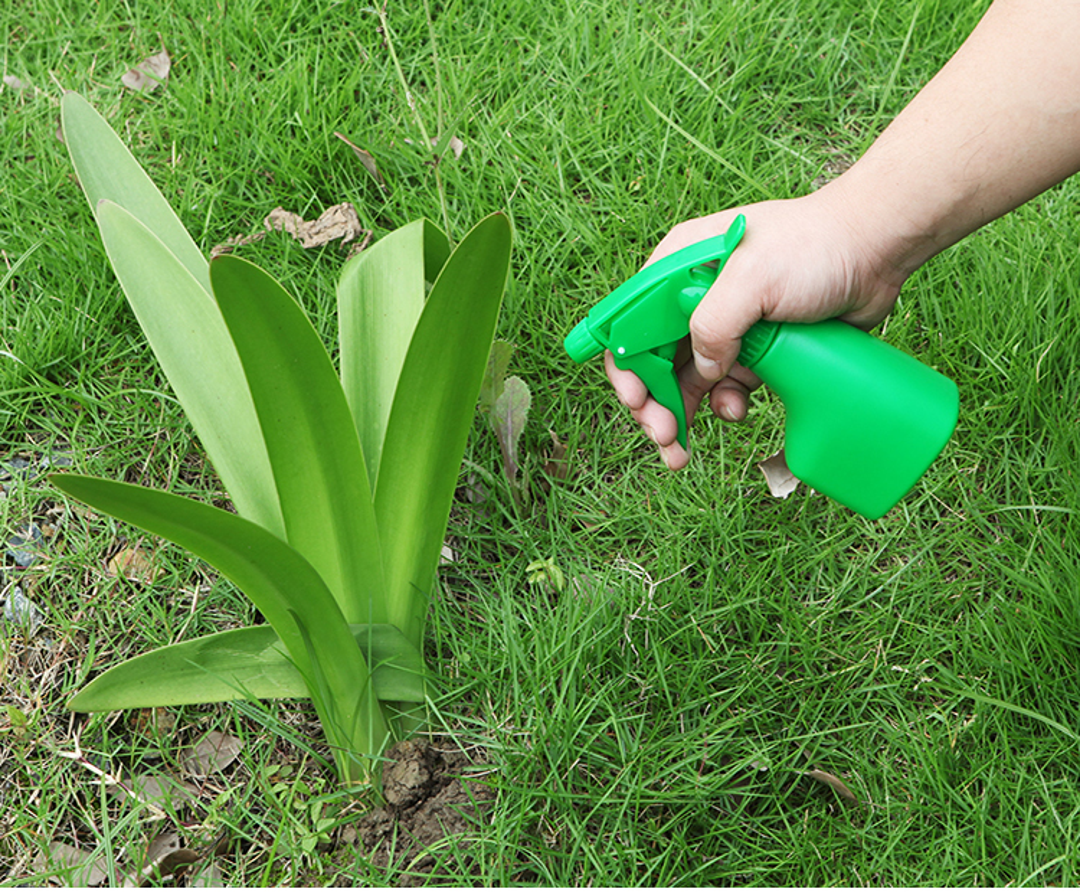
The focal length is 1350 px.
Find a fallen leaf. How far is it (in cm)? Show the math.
Location: (307, 229)
Edges: (215, 245), (369, 229)
Span in the image = √((369 − 215)² + (245 − 229)²) = 155 px
Actual span ≈ 9.4 cm
Distance = focal length × actual span ÷ span in the image = 1350 × 9.4 ÷ 155 = 81.9 cm
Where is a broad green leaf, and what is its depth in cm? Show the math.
Location: (435, 417)
Edges: (388, 620), (487, 218)
Span in the image = √((487 − 388)² + (620 − 218)²) = 414 px
Actual span ≈ 18.3 cm
Distance = focal length × actual span ÷ span in the image = 1350 × 18.3 ÷ 414 = 59.7 cm
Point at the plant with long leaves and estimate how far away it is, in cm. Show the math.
Location: (300, 451)
Edges: (75, 94), (346, 780)
Span in the image = √((346 − 75)² + (780 − 94)²) = 738 px
Actual span ≈ 33.3 cm
Distance = focal length × actual span ÷ span in the image = 1350 × 33.3 ÷ 738 = 60.9 cm
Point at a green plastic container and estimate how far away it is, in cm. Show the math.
Location: (804, 366)
Edges: (611, 294), (939, 453)
Span in the image = √((939 − 611)² + (453 − 294)²) = 365 px
Actual span ≈ 16.5 cm
Distance = focal length × actual span ÷ span in the image = 1350 × 16.5 ÷ 365 = 61.0 cm
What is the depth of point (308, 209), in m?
0.84
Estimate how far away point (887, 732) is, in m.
0.66
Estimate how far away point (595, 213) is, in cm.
84.6
